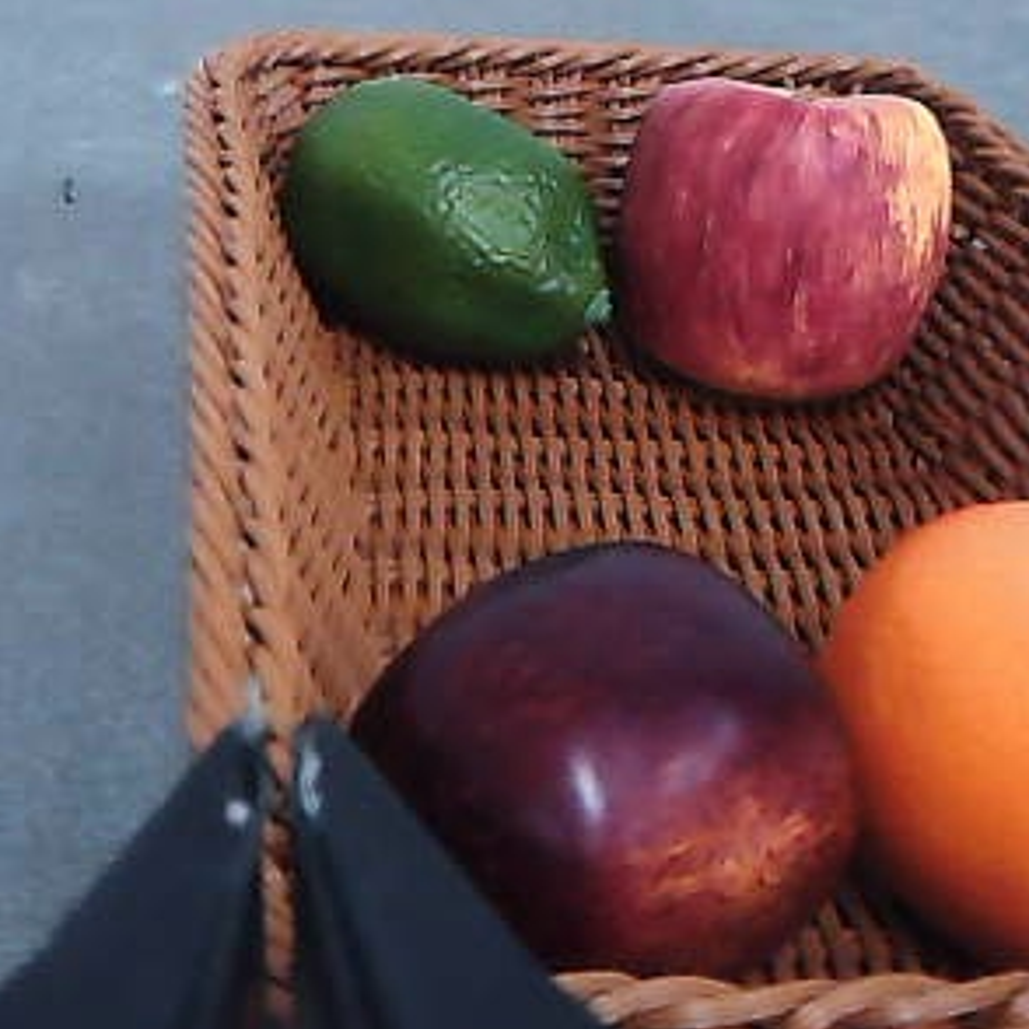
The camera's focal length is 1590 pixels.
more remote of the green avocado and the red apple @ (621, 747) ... the green avocado
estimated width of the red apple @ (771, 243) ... 67 millimeters
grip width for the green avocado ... 79 millimeters
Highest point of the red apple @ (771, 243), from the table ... 82 millimeters
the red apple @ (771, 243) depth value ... 331 millimeters
